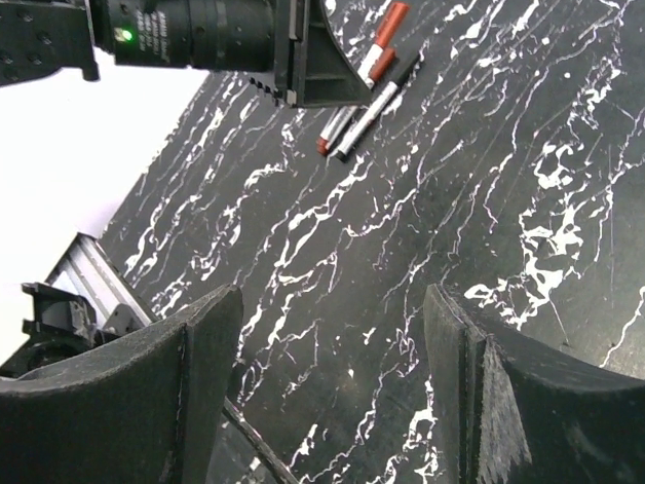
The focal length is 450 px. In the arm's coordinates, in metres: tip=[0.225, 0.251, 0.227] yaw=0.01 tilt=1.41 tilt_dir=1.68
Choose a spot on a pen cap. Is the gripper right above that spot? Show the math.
Pen cap: pixel (406, 67)
Where the gripper would land: (499, 390)
Error right in the picture ≈ -0.040 m
Error up in the picture ≈ 0.339 m
Picture right, in the arm's axes = (cos(yaw), sin(yaw)) = (cos(0.01), sin(0.01)) = (1.000, 0.010)
Picture up, in the arm's axes = (-sin(yaw), cos(yaw)) = (-0.010, 1.000)
Move = error right · picture right + error up · picture up = -0.040 · (1.000, 0.010) + 0.339 · (-0.010, 1.000) = (-0.043, 0.339) m
Target = tip + move = (0.225, 0.251) + (-0.043, 0.339) = (0.182, 0.590) m
Distance to move = √((-0.043)² + 0.339²) = 0.342 m
Lined up (within 0.02 m)? 0.342 ≥ 0.02, so no
